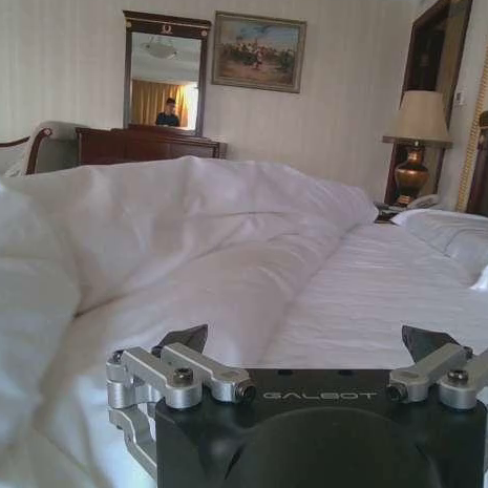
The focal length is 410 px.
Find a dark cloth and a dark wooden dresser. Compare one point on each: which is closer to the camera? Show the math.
Dark cloth: pixel (163, 120), depth ~ 363.0 cm
Dark wooden dresser: pixel (135, 144), depth ~ 324.6 cm
Compare the depths: 324.6 < 363.0
Answer: dark wooden dresser
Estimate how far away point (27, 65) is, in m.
3.515
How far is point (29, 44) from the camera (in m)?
3.480
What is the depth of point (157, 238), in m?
0.596
